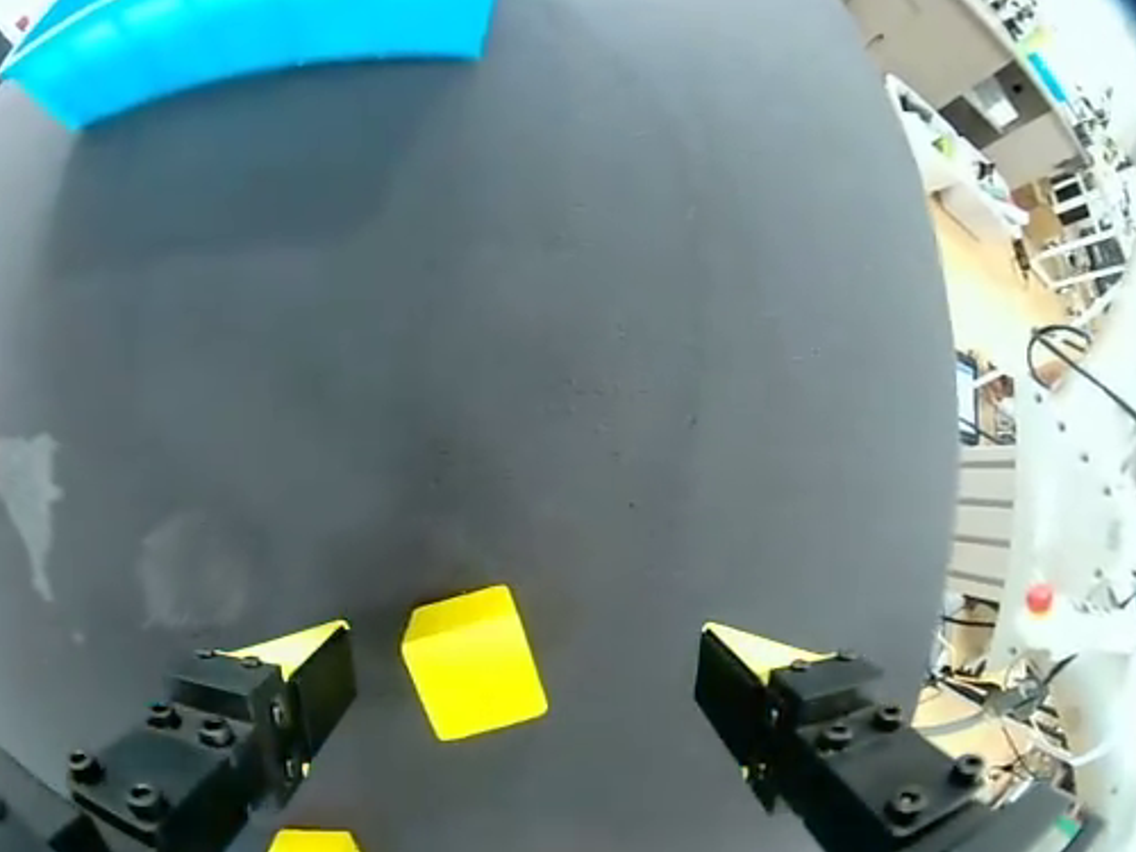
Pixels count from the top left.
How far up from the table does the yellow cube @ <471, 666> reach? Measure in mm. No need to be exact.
31 millimeters
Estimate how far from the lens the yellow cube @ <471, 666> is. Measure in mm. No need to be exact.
107 millimeters
